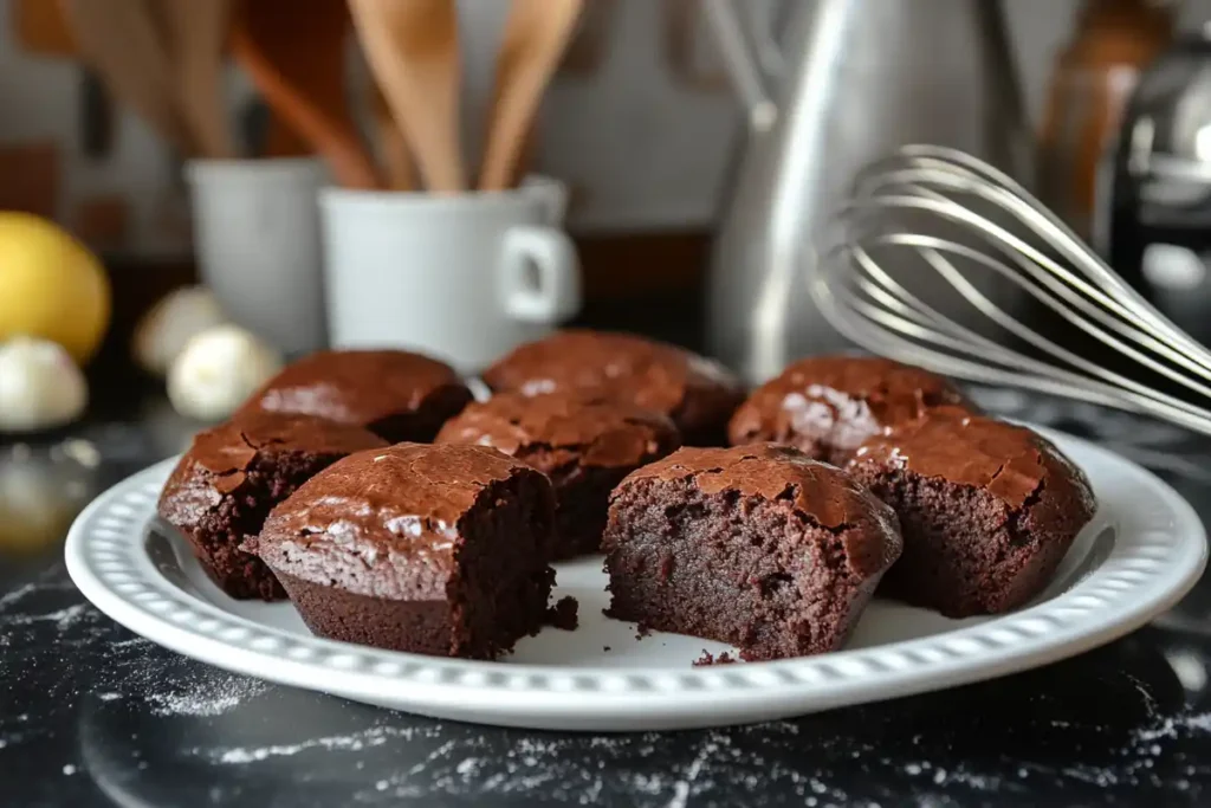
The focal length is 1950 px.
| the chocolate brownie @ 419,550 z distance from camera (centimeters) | 51.9 |
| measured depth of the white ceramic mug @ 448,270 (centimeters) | 75.7 |
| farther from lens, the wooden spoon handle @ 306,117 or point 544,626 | wooden spoon handle @ 306,117 |
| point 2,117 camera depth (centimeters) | 80.4 |
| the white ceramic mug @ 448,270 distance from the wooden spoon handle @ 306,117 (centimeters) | 8.6 |
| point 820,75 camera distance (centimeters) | 71.6 |
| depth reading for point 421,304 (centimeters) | 76.2 |
